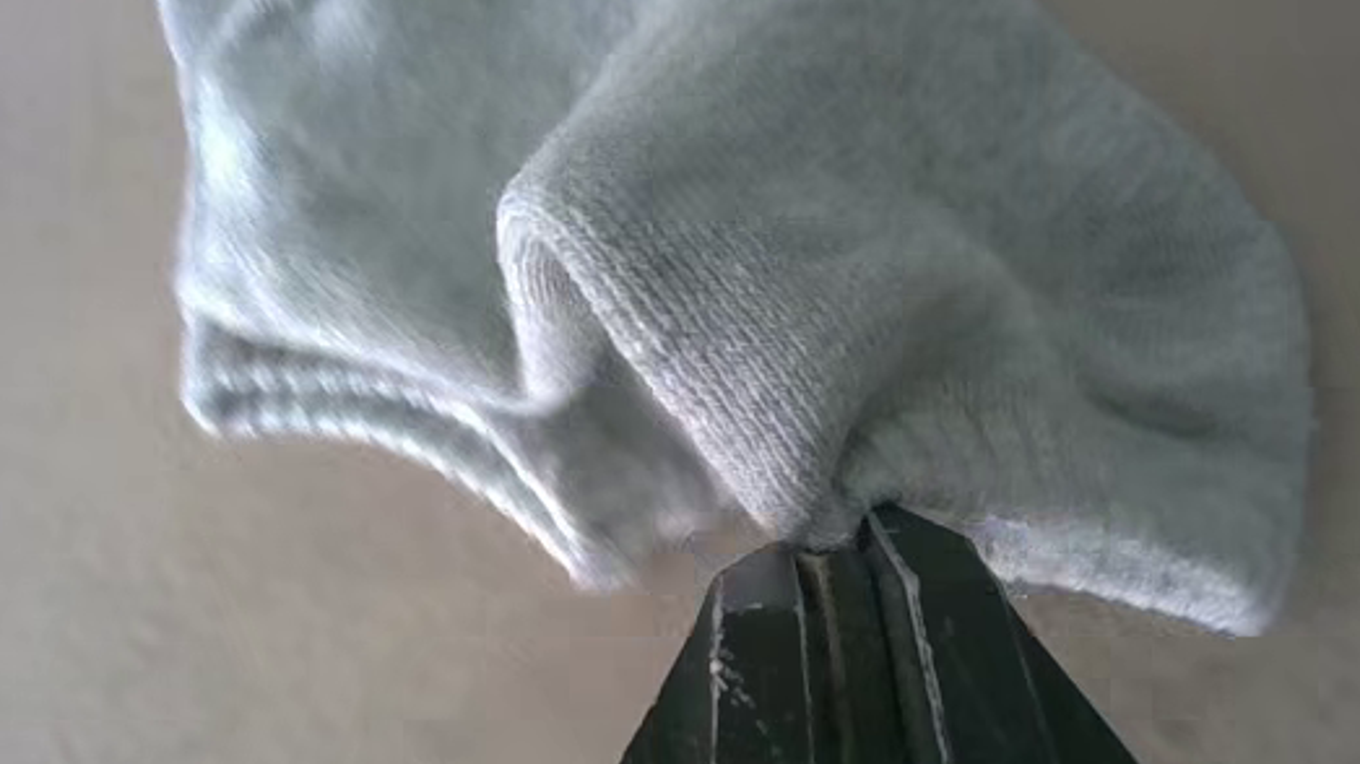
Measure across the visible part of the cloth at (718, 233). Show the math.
Physical size ≈ 13.8 cm
Endpoints: (187, 195), (1294, 275)
Size in the image = √((1294 − 187)² + (275 − 195)²) = 1110 px
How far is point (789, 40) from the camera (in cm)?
11.3
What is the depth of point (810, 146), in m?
0.11
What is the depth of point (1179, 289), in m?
0.12
